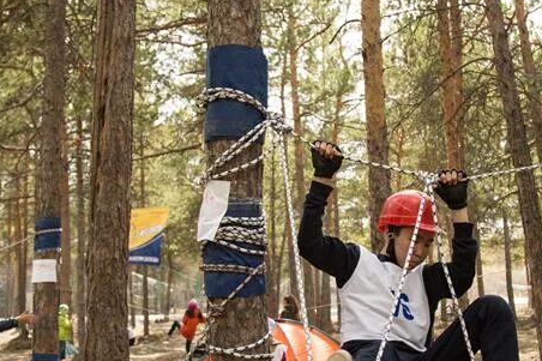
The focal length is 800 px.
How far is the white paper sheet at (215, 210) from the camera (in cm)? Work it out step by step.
Opposite edges: (219, 179), (207, 241)
Physical size ≈ 24.8 cm
Size in pixels = √((219 − 207)² + (241 − 179)²) = 63 px
Distance from the camera = focal length × physical size / size in pixels = 800 × 24.8 / 63 = 314.9 cm
